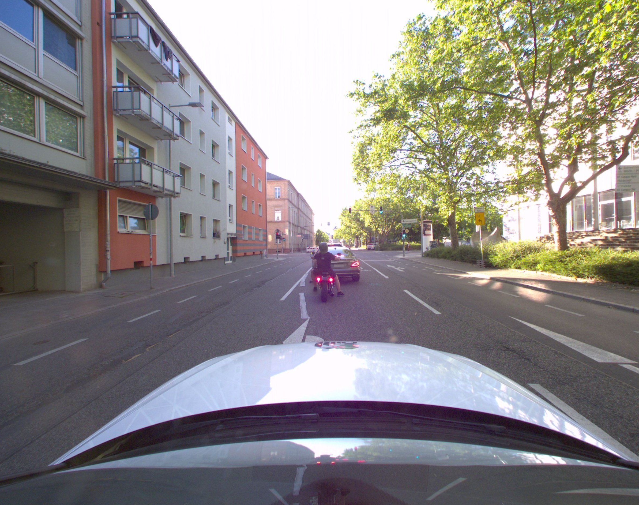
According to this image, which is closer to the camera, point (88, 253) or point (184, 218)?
point (88, 253)

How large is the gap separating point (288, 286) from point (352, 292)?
2.69 meters

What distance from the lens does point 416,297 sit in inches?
287

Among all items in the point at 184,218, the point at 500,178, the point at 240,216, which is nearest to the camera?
the point at 184,218

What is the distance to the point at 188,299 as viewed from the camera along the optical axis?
8178mm

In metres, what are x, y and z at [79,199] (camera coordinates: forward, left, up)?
(9.24, 8.16, 1.81)

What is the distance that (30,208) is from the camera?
9541 mm

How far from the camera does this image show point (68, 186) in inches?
347

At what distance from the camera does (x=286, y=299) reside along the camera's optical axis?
292 inches

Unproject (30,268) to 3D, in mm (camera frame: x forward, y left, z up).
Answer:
(9625, 10043, -533)

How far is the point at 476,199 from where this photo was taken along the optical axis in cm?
2024

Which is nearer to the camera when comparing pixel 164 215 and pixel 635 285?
pixel 635 285

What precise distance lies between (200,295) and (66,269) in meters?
4.86

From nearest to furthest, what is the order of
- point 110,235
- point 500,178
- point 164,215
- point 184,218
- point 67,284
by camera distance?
1. point 67,284
2. point 110,235
3. point 164,215
4. point 184,218
5. point 500,178

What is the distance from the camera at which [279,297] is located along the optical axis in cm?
782

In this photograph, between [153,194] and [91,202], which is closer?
[91,202]

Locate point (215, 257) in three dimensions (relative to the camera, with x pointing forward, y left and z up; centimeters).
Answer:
(1910, 738, -34)

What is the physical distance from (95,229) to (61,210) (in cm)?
114

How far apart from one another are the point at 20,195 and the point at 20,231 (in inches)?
97.6

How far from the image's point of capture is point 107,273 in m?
10.1

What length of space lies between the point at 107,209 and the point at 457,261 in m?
20.0

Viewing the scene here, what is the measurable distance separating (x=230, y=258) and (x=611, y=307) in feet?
72.7

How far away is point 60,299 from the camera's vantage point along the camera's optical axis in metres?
8.21
